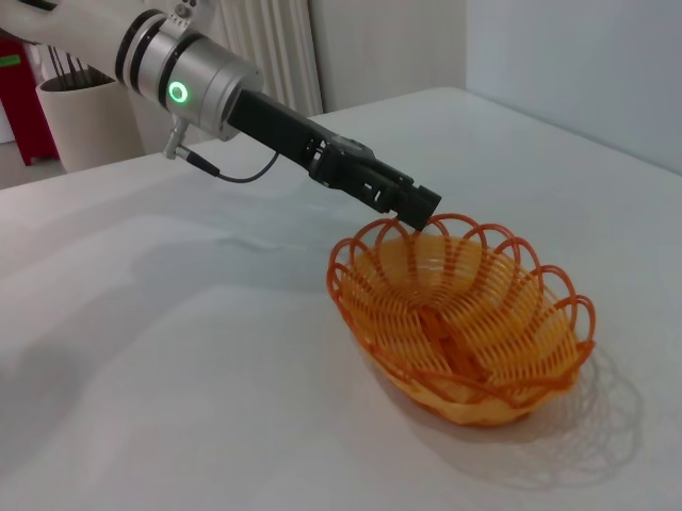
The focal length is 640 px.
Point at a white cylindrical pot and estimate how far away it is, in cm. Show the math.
Location: (91, 121)
Opposite edges: (50, 128), (128, 100)
Apparent size = √((128 − 50)² + (128 − 100)²) = 83 px
True size ≈ 24.4 cm
Distance = focal length × true size ÷ apparent size = 640 × 24.4 ÷ 83 = 188.1 cm
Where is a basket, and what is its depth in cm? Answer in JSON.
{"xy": [458, 320], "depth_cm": 40.7}
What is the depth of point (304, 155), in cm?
40.6
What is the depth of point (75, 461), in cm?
34.8
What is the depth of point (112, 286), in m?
0.508
